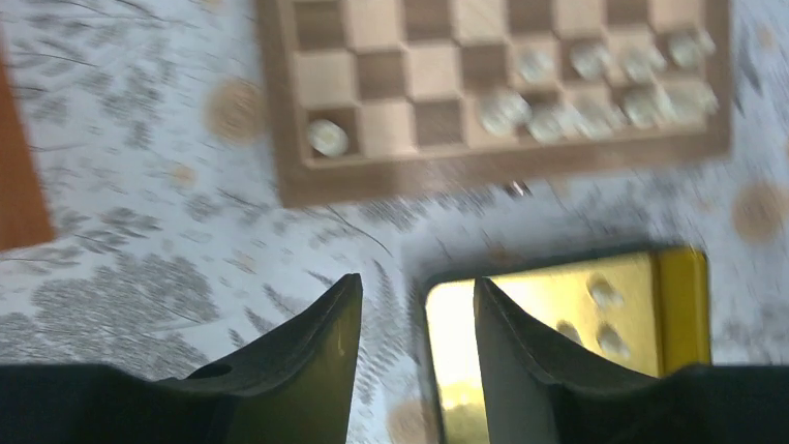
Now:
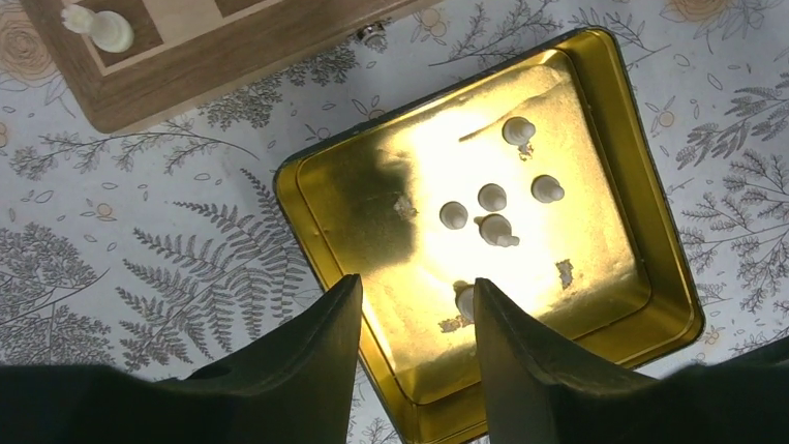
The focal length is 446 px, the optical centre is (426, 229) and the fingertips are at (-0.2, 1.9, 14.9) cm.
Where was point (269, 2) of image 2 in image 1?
[457, 150]
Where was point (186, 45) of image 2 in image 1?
[381, 164]
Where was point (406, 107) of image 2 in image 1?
[533, 266]
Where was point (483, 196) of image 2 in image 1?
[559, 326]
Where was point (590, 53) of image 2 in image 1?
[680, 257]
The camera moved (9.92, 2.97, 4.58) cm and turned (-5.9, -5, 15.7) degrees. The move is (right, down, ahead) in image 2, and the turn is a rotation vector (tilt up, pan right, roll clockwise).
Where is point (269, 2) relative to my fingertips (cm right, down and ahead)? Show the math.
Same point in image 1: (457, 150)
Lens distortion: small
With the camera's turn undone = (457, 150) rotated by (5.9, 5, -15.7) degrees = (467, 90)
Parallax in x = 467 - 269 = 198 px
Pixels from centre = 467 - 426 = 41 px
Depth = (focal length * move right - pixels from centre * move ahead) / parallax = (446 * 9.92 - 41 * 4.58) / 198 = (4424.32 - 187.78) / 198 = 4236.54 / 198 = 21.4 cm
Right of the camera = (x - centre x) * depth / focal length = (269 - 426) * 21.4 / 446 = -7.5 cm
Down from the camera = (y - centre y) * depth / focal length = (2 - 229) * 21.4 / 446 = -10.9 cm
From the fingertips = (right, down, depth) - fingertips = (-7.5, -10.9, 21.4) - (-0.2, 1.9, 14.9) = (-7.3, -12.8, 6.5) cm
Is that point where the fingertips would close? no
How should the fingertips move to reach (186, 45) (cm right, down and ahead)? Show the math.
Same point in image 1: (381, 164)
Lens distortion: small
With the camera's turn undone = (381, 164) rotated by (5.9, 5, -15.7) degrees = (397, 127)
Parallax in x = 397 - 186 = 211 px
Pixels from centre = 397 - 426 = -29 px
Depth = (focal length * move right - pixels from centre * move ahead) / parallax = (446 * 9.92 - (-29) * 4.58) / 211 = (4424.32 - (-132.82)) / 211 = 4557.14 / 211 = 21.6 cm
Right of the camera ≈ -11.8 cm
Down from the camera ≈ -9.0 cm
From the fingertips = (right, down, depth) - fingertips = (-11.8, -9.0, 21.6) - (-0.2, 1.9, 14.9) = (-11.6, -10.9, 6.7) cm
Is that point where the fingertips would close? no
